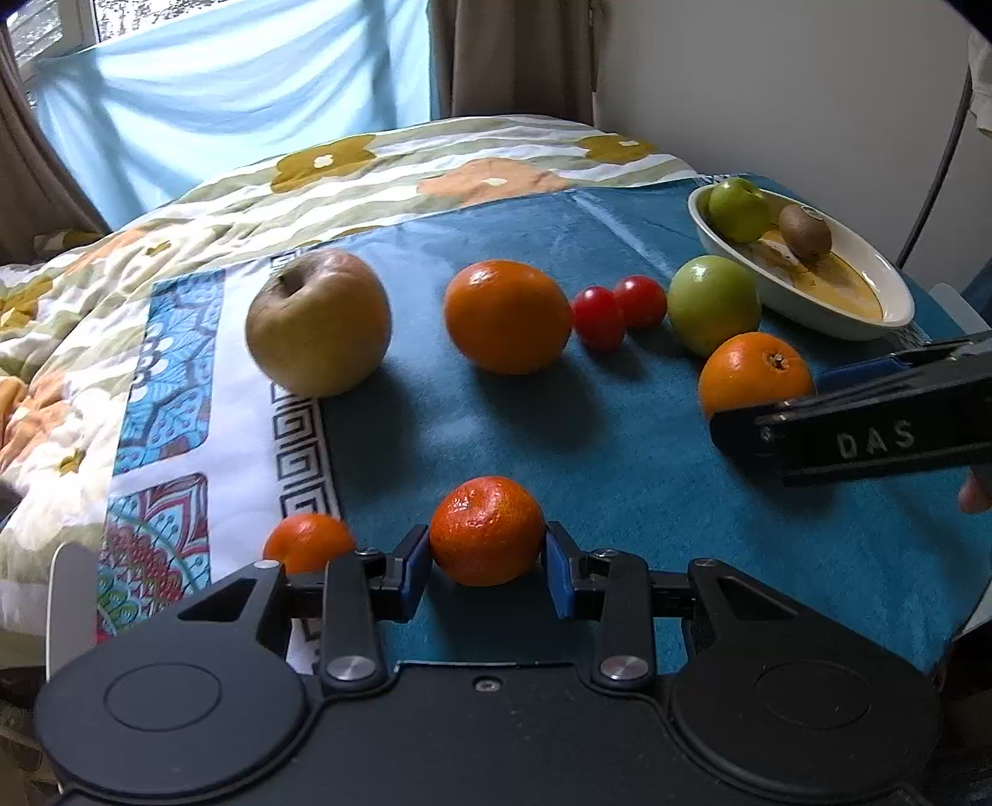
The estimated width of the small mandarin is 3.6 centimeters.
The distance from the camera to the small mandarin is 13.5 centimeters.
